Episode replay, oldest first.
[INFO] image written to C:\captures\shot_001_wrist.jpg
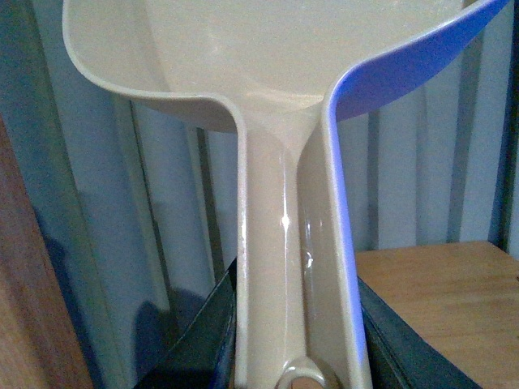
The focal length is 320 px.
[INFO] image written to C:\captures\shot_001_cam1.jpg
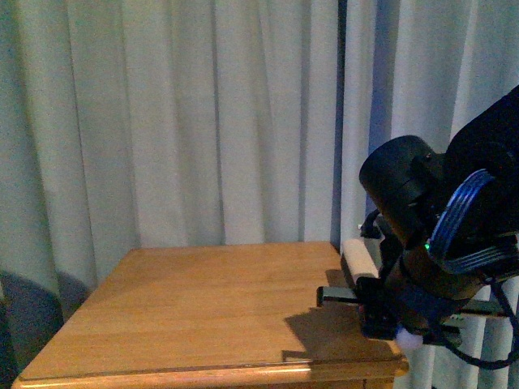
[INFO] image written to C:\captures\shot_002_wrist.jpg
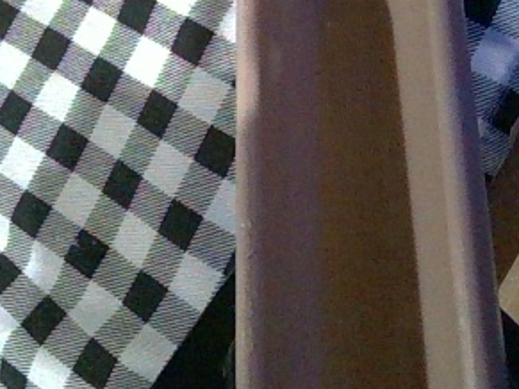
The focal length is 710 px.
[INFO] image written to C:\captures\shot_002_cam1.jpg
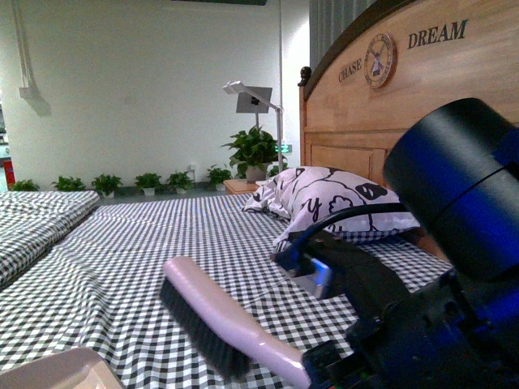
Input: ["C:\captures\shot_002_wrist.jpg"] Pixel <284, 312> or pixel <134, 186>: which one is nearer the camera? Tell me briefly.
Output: Pixel <284, 312> is closer.
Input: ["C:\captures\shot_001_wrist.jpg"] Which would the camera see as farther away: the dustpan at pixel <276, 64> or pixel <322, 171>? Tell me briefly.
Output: The dustpan at pixel <276, 64>, it's more distant.
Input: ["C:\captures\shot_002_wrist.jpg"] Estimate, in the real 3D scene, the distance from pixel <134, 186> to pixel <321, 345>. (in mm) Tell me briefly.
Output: About 115 mm, straight-line.
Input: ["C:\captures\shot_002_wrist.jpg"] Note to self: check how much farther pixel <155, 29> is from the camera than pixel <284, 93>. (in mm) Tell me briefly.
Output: Around 103 mm deeper.
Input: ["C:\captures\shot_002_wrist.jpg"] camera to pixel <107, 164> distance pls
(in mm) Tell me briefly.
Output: Around 194 mm.
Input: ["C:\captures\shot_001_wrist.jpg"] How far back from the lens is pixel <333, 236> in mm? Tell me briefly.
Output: Close to 76 mm.
